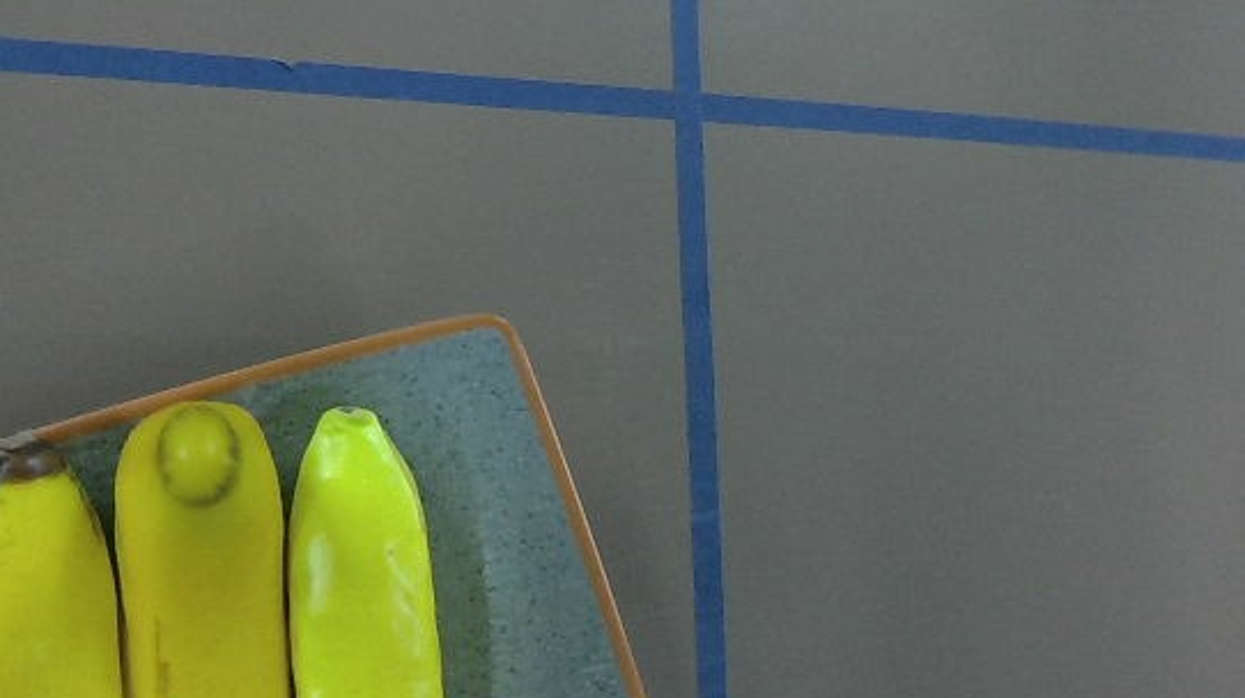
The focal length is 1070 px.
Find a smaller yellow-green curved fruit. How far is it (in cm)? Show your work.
Location: (364, 632)
Edge pixels: (291, 633), (436, 620)
Span in pixels = sqrt((436 - 291)^2 + (633 - 620)^2) = 146 px
True span: about 3.3 cm
Depth = focal length * true span / span in pixels = 1070 * 3.3 / 146 = 24.2 cm
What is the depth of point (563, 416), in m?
0.339
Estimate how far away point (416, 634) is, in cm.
25.0
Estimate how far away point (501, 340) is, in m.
0.271
